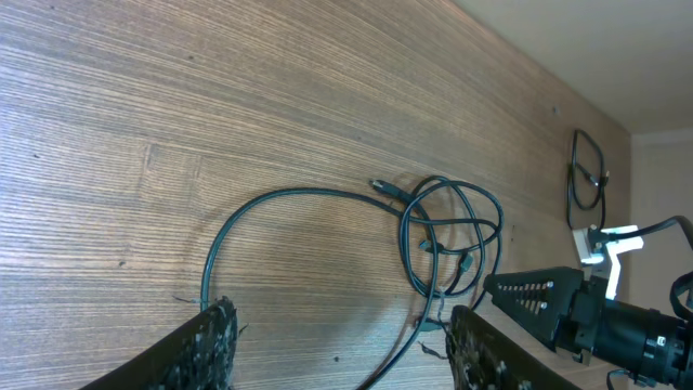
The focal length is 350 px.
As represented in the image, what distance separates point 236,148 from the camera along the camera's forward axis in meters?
0.298

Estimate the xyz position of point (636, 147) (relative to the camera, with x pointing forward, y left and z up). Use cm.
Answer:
(80.3, -66.9, 11.1)

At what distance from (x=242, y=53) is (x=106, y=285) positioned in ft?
0.691

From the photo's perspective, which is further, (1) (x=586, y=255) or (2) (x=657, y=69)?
(2) (x=657, y=69)

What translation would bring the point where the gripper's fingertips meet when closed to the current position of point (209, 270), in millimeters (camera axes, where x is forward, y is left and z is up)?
(166, 102, -22)

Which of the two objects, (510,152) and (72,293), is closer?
(72,293)

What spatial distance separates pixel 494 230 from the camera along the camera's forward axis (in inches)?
19.44

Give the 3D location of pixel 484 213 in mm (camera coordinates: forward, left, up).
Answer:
(486, -190, -25)

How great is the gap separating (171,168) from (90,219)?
6.3 centimetres

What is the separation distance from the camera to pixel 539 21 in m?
0.490

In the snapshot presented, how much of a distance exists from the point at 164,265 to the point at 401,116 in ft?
0.938

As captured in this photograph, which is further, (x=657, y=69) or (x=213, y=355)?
(x=657, y=69)

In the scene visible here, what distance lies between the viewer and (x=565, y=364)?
596 millimetres

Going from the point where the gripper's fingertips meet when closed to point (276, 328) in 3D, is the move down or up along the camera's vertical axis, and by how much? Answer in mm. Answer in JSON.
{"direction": "down", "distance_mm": 84}

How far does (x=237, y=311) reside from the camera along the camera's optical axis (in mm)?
292

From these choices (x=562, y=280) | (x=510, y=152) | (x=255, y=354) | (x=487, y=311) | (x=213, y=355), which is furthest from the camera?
(x=510, y=152)

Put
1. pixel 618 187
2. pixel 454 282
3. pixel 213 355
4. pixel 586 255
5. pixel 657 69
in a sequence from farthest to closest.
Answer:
pixel 618 187, pixel 657 69, pixel 454 282, pixel 586 255, pixel 213 355

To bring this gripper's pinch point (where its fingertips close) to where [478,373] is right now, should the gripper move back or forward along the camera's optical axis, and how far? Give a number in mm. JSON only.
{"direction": "back", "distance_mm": 18}

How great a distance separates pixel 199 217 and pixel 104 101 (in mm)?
106

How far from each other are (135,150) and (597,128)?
80.9 cm

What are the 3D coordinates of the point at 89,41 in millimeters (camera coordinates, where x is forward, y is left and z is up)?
(243, 181, 108)

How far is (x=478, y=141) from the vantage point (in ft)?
1.590

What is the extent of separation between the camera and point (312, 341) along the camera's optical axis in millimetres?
330

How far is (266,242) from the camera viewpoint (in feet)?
1.016

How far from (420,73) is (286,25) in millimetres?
177

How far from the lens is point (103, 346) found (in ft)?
0.788

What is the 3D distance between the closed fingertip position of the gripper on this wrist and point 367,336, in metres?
0.294
